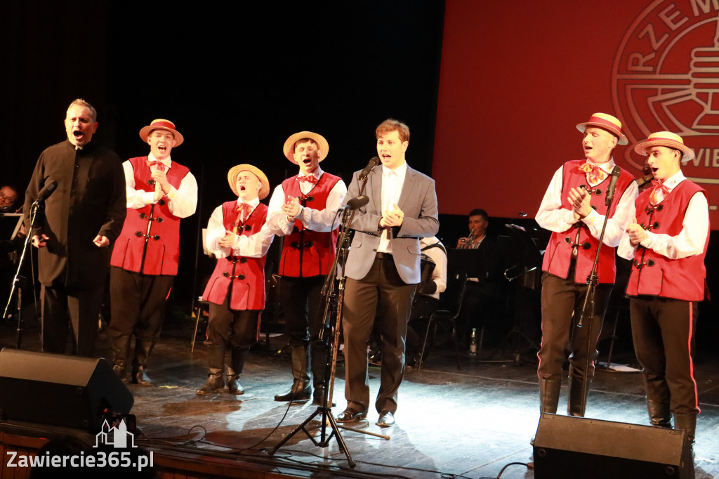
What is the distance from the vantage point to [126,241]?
5.40m

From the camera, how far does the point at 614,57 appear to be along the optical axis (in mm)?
7902

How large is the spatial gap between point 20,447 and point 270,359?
3.58 meters

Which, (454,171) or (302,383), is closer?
(302,383)

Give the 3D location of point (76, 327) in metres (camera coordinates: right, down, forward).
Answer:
(-1.60, 0.50, 4.42)

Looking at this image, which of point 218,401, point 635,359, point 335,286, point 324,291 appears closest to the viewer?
point 324,291

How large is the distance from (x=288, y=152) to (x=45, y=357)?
2.49m

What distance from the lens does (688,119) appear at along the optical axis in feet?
24.9

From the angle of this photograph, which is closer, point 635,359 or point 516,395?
point 516,395

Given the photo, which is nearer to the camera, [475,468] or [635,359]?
[475,468]

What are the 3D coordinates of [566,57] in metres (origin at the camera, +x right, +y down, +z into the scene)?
(2.15, -1.88, 8.12)

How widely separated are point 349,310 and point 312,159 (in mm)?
1097

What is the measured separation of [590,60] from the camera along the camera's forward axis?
801cm

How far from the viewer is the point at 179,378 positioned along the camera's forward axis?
19.0ft

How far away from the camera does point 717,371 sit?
7395mm

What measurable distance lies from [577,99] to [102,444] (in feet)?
22.6

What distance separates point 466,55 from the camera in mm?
8648

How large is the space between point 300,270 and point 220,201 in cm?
505

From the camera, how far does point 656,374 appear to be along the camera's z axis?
4215 millimetres

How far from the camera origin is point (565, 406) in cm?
560

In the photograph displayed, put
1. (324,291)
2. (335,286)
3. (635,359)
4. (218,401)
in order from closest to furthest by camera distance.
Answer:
(324,291), (218,401), (335,286), (635,359)

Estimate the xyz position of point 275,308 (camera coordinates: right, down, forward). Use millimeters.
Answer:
(-868, 715, 8117)

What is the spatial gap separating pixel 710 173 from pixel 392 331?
4.40 metres
